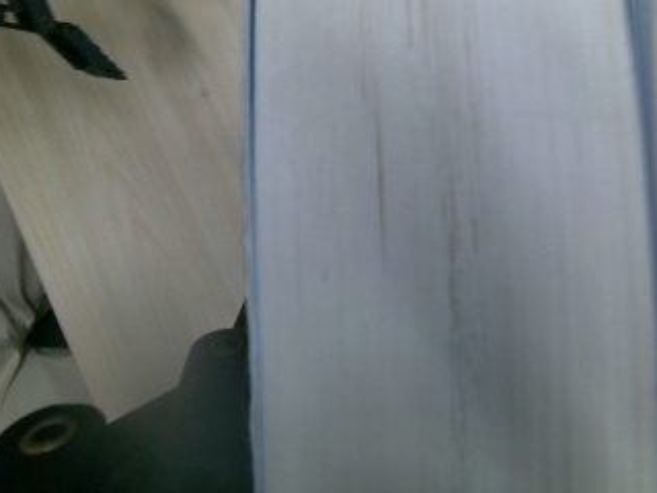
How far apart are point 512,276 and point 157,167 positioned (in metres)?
0.289

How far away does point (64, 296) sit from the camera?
0.296 meters

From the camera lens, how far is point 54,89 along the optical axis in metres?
0.313

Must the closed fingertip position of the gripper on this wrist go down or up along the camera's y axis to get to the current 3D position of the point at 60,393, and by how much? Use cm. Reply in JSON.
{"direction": "down", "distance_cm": 11.4}

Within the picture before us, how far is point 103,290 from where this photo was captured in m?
0.297

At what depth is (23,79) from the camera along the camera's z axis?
0.314 meters

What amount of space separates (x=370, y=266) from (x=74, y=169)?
308 millimetres

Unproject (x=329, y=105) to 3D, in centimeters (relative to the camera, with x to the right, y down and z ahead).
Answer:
(0.0, -1.9, 6.1)

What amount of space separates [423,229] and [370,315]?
1.4cm

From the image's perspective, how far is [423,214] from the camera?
60 millimetres

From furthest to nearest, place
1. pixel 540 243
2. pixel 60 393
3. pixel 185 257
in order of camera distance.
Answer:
pixel 60 393
pixel 185 257
pixel 540 243

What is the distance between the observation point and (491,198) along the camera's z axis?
0.197 feet

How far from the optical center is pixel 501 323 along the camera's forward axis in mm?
60

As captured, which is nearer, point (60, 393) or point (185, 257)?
point (185, 257)

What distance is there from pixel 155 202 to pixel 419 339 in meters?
0.279

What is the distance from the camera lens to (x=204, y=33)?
12.44 inches

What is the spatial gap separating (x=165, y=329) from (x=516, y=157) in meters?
0.276

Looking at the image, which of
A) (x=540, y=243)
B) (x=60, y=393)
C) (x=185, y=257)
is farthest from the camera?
(x=60, y=393)

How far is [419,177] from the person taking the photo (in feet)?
0.199

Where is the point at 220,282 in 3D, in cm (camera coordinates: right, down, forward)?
(-7.1, 2.4, 29.6)

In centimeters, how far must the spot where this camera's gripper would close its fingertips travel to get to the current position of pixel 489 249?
5.4

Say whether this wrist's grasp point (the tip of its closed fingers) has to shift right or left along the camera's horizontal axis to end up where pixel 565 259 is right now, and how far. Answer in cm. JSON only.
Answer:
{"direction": "right", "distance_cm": 2.0}

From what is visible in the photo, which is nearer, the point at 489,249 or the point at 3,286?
the point at 489,249

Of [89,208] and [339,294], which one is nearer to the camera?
[339,294]

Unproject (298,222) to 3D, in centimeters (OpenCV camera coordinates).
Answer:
(-0.4, -0.3, 6.1)

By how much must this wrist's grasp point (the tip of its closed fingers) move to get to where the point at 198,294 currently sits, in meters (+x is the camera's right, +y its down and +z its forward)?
(-0.097, 0.025, 0.184)

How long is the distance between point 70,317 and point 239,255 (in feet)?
0.382
